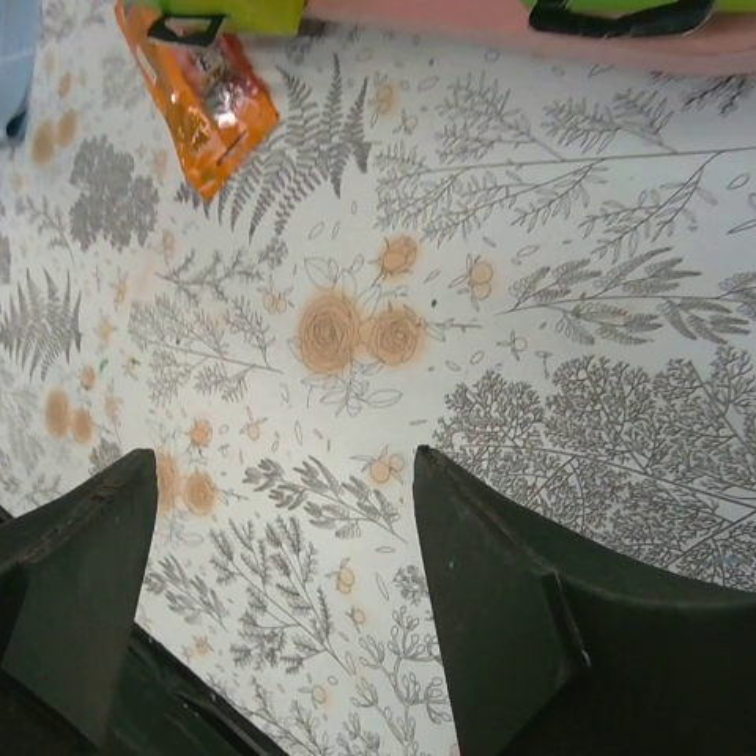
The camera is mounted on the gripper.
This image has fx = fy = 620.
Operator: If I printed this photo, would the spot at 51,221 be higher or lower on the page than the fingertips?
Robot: Higher
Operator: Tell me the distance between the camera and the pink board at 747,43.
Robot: Approximately 0.189m
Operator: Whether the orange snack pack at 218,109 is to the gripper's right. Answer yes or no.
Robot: No
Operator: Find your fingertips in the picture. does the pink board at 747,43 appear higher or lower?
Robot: Higher
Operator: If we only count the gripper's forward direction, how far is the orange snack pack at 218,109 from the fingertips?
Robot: Approximately 0.285m
